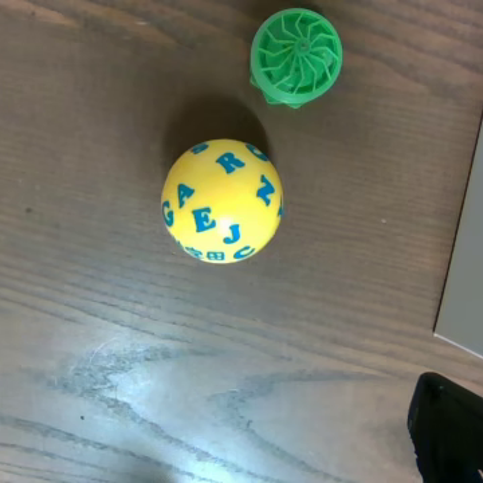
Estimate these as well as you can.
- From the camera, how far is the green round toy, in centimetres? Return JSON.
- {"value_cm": 24.1}
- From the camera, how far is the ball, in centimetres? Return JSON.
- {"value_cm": 20.8}
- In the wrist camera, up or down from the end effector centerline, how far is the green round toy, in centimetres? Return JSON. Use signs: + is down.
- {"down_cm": -6.0}
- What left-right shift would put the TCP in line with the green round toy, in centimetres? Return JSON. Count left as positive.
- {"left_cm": -5.6}
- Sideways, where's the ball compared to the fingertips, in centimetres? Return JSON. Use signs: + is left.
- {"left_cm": -1.3}
